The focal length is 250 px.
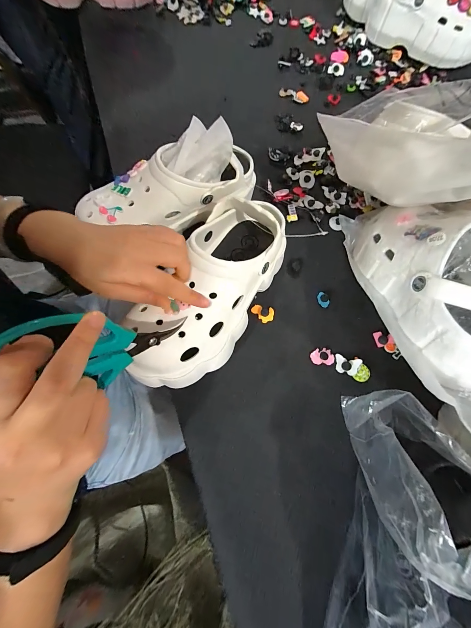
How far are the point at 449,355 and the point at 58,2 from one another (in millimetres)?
870

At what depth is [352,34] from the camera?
581mm

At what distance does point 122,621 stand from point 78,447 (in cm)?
49.2

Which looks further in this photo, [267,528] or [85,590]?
[85,590]

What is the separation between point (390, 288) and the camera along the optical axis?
294mm

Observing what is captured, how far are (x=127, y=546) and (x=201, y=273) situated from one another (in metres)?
0.633

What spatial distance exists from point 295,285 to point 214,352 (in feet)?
0.541

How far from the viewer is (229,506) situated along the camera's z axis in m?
0.287

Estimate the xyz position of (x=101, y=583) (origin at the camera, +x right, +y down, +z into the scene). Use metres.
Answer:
(-0.261, 0.526, 0.492)

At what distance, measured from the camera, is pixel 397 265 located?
28.4 cm

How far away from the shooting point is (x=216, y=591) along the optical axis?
442 mm

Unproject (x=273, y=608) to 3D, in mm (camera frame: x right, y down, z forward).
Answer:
(38, 294, 251)

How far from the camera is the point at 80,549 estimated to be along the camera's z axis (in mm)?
494

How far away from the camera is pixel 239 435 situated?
0.310m

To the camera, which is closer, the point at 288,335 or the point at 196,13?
the point at 288,335

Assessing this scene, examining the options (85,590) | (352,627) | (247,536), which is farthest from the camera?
(85,590)

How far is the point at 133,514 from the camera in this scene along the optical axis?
0.558 meters

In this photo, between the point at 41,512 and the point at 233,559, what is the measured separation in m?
0.204

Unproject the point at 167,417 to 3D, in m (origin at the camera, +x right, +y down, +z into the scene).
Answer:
(-0.131, 0.200, 0.486)

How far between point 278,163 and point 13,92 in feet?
4.508

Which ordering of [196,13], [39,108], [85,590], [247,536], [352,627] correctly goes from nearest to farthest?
[352,627] → [247,536] → [85,590] → [196,13] → [39,108]

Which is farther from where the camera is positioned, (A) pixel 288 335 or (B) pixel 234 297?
(A) pixel 288 335

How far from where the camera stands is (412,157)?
0.838 feet
